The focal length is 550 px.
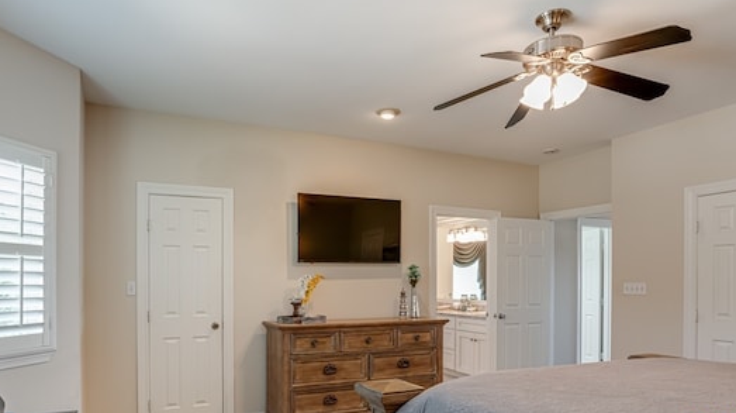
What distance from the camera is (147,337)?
419cm

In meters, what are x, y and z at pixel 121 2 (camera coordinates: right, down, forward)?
(-1.11, -0.92, 2.45)

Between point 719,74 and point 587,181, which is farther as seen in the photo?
point 587,181

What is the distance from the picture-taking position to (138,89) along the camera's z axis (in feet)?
12.2

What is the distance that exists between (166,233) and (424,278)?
2.51 metres

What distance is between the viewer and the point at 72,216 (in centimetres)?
315

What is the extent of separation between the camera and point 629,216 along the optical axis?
493 centimetres

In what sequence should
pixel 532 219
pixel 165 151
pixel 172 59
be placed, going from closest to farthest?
1. pixel 172 59
2. pixel 165 151
3. pixel 532 219

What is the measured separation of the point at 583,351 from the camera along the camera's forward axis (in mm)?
6762

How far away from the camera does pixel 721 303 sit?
4187mm

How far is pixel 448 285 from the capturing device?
25.3 feet

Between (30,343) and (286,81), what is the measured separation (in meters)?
2.09

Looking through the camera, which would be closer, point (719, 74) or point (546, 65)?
point (546, 65)

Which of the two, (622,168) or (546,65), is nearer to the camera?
(546,65)

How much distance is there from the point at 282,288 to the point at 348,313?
68 centimetres

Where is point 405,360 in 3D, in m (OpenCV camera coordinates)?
(0.32, 1.31, 4.78)

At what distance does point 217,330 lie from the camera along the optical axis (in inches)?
176

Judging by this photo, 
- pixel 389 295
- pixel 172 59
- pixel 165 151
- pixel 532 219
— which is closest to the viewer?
pixel 172 59

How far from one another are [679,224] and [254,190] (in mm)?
3444

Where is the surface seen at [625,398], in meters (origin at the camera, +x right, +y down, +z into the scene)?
(0.88, 0.65, 1.95)

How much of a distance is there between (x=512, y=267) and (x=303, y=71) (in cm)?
349

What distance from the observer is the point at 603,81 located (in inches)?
109

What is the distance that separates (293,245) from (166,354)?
1352 millimetres
